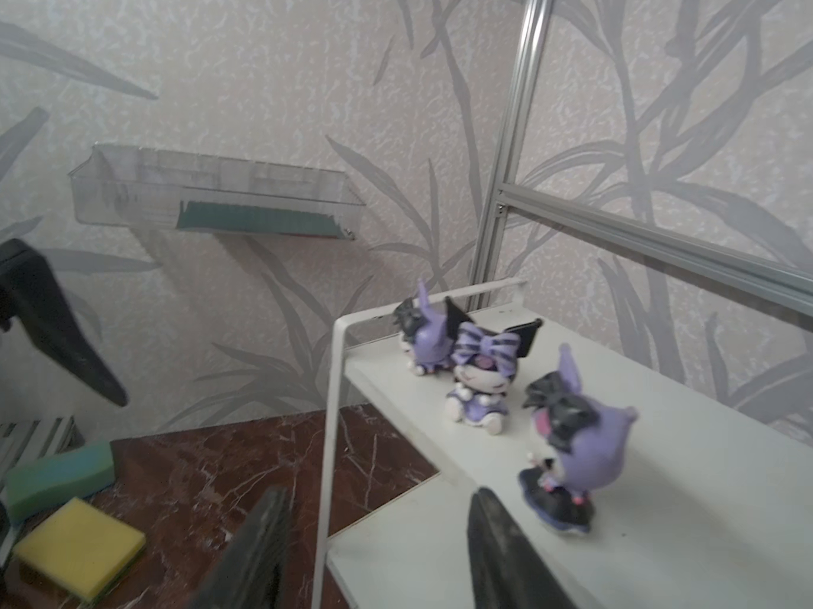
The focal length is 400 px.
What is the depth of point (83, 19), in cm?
48.8
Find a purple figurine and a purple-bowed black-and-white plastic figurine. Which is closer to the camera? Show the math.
Purple figurine: pixel (583, 427), depth: about 14.6 cm
Purple-bowed black-and-white plastic figurine: pixel (488, 353), depth: about 20.1 cm
Comparison: 14.6 < 20.1
Closer to the camera: purple figurine
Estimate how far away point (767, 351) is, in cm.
41.1
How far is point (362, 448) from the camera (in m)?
0.66
